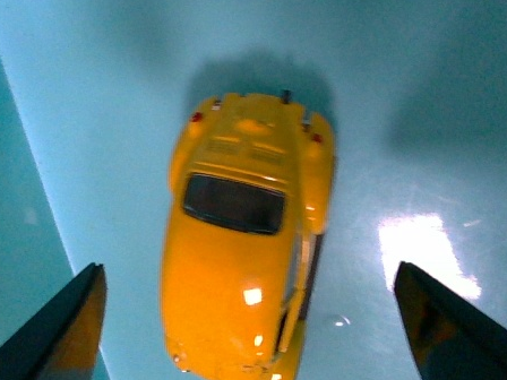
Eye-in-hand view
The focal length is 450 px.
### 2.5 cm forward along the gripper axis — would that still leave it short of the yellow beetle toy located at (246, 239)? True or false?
False

